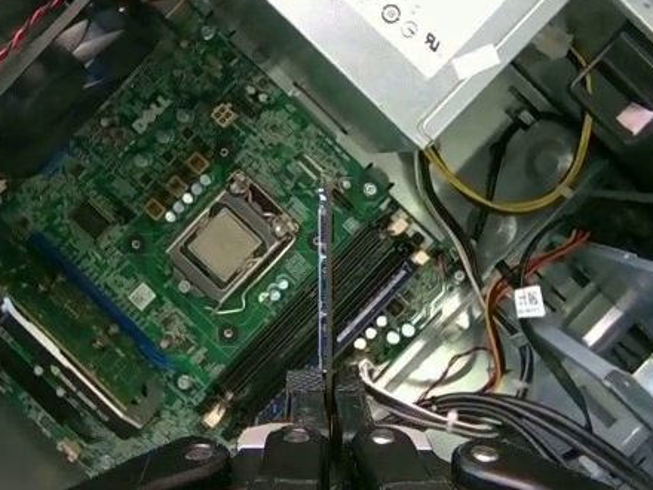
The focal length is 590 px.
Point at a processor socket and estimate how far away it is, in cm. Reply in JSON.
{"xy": [242, 232], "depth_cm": 33.8}
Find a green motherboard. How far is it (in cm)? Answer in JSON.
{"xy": [143, 270], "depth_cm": 34.5}
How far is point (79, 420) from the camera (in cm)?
34.3
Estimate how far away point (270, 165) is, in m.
0.344
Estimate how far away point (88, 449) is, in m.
0.343
